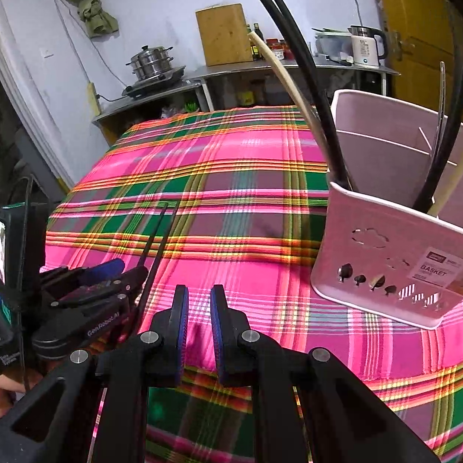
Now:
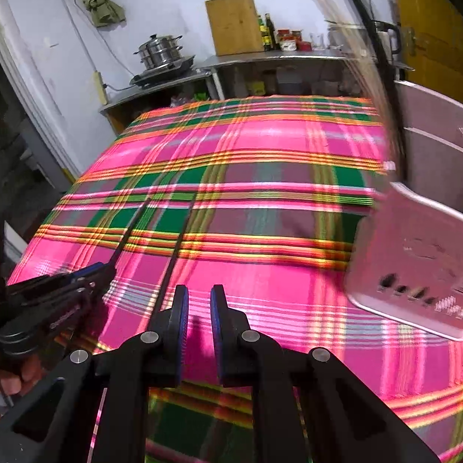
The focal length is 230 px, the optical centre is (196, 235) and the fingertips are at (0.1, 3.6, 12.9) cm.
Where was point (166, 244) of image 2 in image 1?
[151, 246]
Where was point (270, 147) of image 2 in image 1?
[248, 156]
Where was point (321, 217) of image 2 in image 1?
[291, 219]
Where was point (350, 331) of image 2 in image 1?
[315, 319]
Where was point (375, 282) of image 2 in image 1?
[335, 274]
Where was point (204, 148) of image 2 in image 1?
[189, 159]
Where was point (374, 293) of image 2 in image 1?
[335, 283]
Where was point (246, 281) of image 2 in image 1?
[219, 276]
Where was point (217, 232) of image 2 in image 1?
[197, 234]
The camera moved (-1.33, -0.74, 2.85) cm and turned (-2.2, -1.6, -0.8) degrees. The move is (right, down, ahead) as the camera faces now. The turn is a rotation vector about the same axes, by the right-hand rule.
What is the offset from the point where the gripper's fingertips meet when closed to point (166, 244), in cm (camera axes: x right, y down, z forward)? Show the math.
In image 1: (151, 246)
Lens distortion: small
With the camera's turn undone = (151, 246) rotated by (2.2, 1.6, 0.8) degrees = (158, 237)
Shift in x = 158 − 166 = -8 px, too small to triangulate
Estimated depth ≈ 23.8 cm
Right of the camera = (x − centre x) × depth / focal length = (166 − 196) × 23.8 / 230 = -3.1 cm
Down from the camera = (y − centre y) × depth / focal length = (244 − 235) × 23.8 / 230 = 0.9 cm
From the fingertips = (right, down, depth) − fingertips = (-3.1, 0.9, 23.8) − (0.1, 3.6, 12.9) = (-3.2, -2.7, 10.9) cm
Is that point where the fingertips would close? no
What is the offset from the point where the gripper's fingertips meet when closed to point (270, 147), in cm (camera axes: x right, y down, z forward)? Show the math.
In image 1: (248, 156)
Lens distortion: too large to triangulate
Estimated depth ≈ 28.6 cm
Right of the camera ≈ 10.1 cm
Down from the camera ≈ -12.0 cm
From the fingertips = (right, down, depth) − fingertips = (10.1, -12.0, 28.6) − (0.1, 3.6, 12.9) = (10.0, -15.6, 15.7) cm
Is that point where the fingertips would close? no
